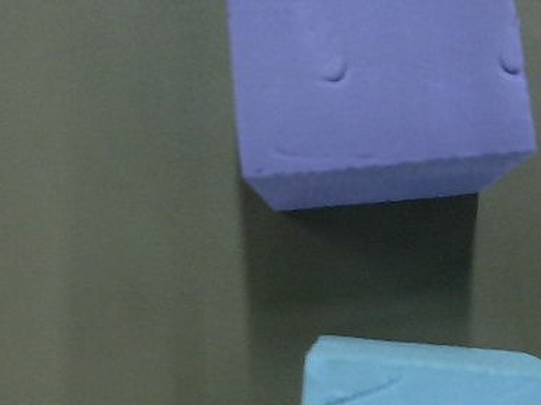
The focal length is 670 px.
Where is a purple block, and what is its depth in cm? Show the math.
Position in the image: (379, 82)
Opposite edges: (232, 61), (520, 34)
Size in the image = √((520 - 232)² + (61 - 34)²) = 289 px
Actual size ≈ 6.1 cm
Distance from the camera = focal length × actual size / size in the image = 670 × 6.1 / 289 = 14.1 cm
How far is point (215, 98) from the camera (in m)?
0.203
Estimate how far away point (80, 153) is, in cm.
20.2
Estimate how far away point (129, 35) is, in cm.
20.6
